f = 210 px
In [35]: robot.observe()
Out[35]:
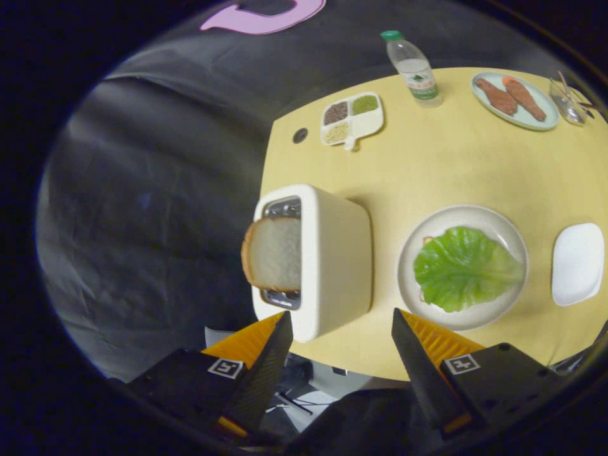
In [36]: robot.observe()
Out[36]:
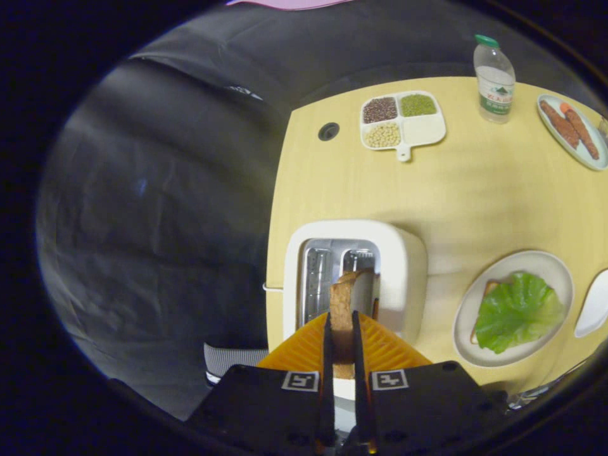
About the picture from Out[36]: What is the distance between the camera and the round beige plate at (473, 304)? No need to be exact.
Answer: approximately 19 cm
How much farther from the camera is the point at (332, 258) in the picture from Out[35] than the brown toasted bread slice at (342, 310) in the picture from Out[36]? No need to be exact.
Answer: 12 cm
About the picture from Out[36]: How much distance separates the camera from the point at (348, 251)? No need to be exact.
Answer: approximately 16 cm
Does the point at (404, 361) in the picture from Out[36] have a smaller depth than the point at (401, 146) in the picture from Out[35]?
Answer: yep
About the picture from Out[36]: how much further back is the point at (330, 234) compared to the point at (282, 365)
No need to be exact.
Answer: approximately 9 cm
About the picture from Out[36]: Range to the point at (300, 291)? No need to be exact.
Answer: approximately 19 cm
